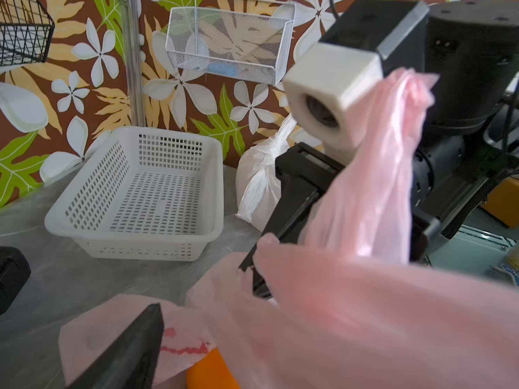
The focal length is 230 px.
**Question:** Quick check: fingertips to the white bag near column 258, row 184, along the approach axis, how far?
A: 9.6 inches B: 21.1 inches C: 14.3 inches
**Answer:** C

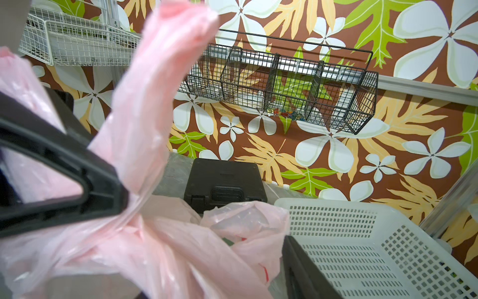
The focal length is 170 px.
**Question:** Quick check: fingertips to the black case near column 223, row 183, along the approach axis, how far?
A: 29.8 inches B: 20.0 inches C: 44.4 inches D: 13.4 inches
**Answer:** D

